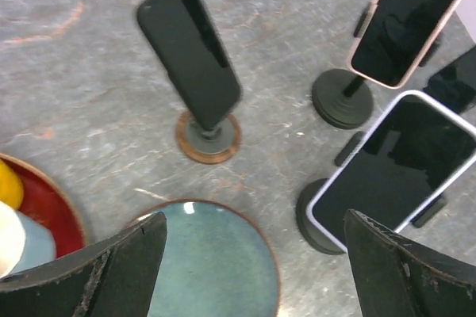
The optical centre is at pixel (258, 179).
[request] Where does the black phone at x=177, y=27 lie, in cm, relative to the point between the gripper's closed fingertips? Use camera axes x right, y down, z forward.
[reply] (-7.6, -16.6, 14.8)
